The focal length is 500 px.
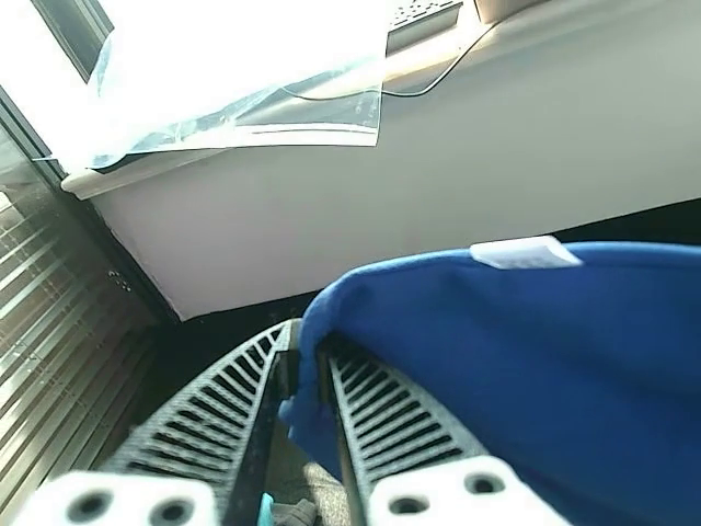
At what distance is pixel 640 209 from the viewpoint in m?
0.605

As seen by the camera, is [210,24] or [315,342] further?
[210,24]

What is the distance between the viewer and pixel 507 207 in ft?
2.028

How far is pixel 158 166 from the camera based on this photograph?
623mm

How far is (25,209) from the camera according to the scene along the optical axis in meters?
0.622

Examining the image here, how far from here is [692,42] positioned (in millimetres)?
473

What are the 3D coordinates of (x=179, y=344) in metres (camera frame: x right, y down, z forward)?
(-0.245, 0.137, 0.768)

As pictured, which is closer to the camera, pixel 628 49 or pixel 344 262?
pixel 628 49

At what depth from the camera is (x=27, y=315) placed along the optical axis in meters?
0.590

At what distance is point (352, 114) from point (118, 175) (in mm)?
317

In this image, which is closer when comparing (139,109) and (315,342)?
(315,342)

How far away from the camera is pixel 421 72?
0.527m

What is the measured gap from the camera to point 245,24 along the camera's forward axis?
0.575 m

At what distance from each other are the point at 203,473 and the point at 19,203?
2.154 feet

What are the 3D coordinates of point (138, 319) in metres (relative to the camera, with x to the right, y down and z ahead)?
(-0.302, 0.096, 0.755)

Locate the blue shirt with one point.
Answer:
[526, 363]

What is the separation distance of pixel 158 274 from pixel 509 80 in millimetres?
550

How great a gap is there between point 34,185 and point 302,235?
34.9 cm
